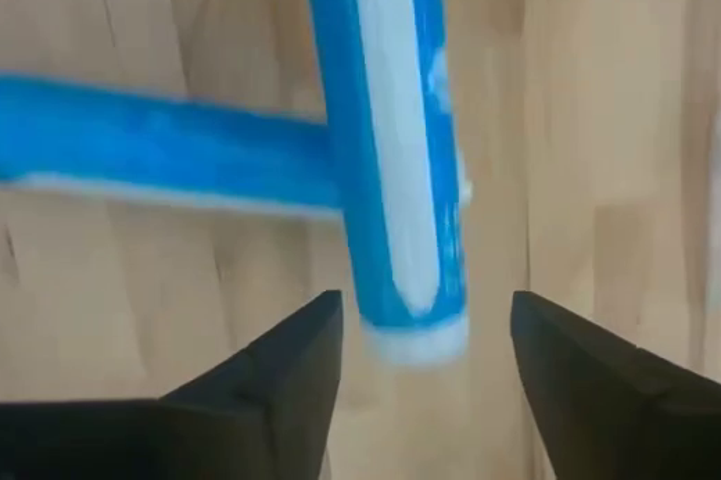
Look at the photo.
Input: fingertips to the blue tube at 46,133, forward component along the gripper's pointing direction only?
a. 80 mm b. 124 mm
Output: a
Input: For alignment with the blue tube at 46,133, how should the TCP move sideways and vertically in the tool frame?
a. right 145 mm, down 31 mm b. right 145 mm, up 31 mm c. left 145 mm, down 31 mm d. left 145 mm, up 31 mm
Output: d
